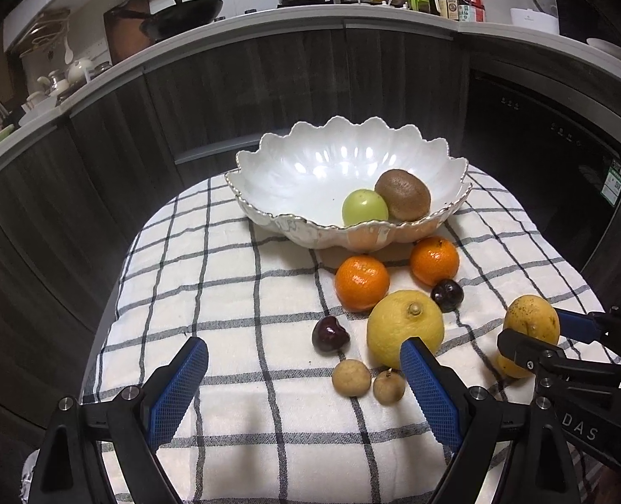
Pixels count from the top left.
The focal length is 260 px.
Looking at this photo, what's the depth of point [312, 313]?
The depth of point [312, 313] is 0.220 m.
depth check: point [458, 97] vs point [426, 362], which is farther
Between point [426, 362] and point [458, 97], the one that lies farther from the camera is point [458, 97].
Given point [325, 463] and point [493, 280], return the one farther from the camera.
As for point [325, 463] and point [493, 280], the farther away is point [493, 280].
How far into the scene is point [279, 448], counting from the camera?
Point [279, 448] sits 0.137 m from the camera.
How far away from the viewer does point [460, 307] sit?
Seen from the camera, point [460, 307] lies at a depth of 0.202 m.
